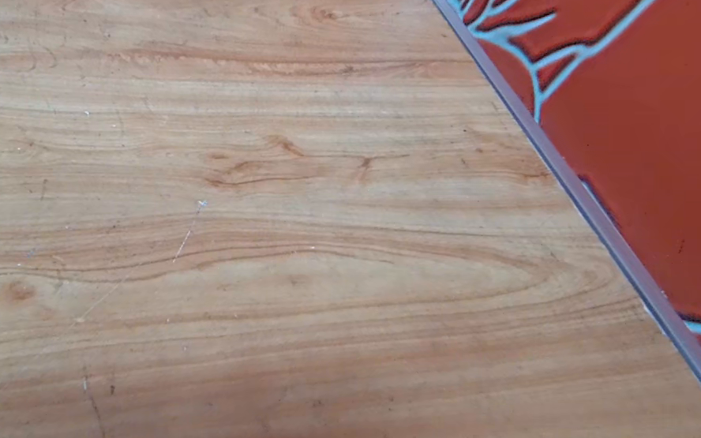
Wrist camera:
Distance to the surface at column 424, row 320 exceeds distance to the surface at column 140, row 340 by how much?
Answer: approximately 0.05 metres
I'd like the distance from the camera to the surface at column 353, row 436.
Answer: approximately 0.19 metres
How far is the surface at column 140, row 340 to the surface at column 424, row 320?
Answer: approximately 0.11 metres
